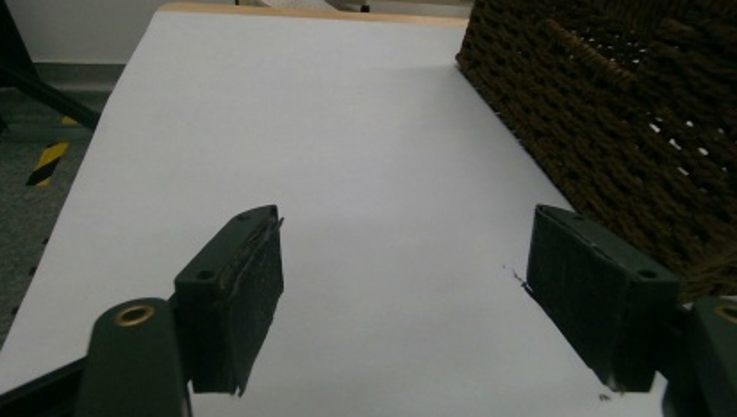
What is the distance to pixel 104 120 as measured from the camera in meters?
0.244

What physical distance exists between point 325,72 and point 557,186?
0.200 meters

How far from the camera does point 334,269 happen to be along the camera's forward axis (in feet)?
0.605

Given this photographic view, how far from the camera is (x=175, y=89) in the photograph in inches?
10.96

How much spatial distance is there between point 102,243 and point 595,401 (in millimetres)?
225

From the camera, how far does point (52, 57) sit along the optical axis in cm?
118.3

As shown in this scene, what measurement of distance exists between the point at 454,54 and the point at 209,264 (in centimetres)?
36.7

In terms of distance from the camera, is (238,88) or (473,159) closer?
(473,159)

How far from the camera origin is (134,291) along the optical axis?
0.540ft

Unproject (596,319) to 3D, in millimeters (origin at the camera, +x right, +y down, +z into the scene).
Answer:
(46, 23, 78)

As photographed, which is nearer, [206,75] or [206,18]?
[206,75]

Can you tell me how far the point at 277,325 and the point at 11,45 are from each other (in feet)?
4.345

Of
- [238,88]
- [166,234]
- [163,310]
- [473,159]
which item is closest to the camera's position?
[163,310]

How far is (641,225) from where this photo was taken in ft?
0.645

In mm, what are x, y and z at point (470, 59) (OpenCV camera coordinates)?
(87, -128, 332)

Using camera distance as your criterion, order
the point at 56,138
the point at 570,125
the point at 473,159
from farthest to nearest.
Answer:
the point at 56,138, the point at 473,159, the point at 570,125

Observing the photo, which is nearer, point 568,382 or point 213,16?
point 568,382

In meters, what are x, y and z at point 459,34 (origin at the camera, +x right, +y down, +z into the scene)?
(0.099, -0.188, 0.419)

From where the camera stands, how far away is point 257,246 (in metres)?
0.083

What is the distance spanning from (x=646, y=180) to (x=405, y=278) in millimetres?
130

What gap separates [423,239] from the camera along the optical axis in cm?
20.5

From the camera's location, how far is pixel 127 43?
48.39 inches

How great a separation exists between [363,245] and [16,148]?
1314mm
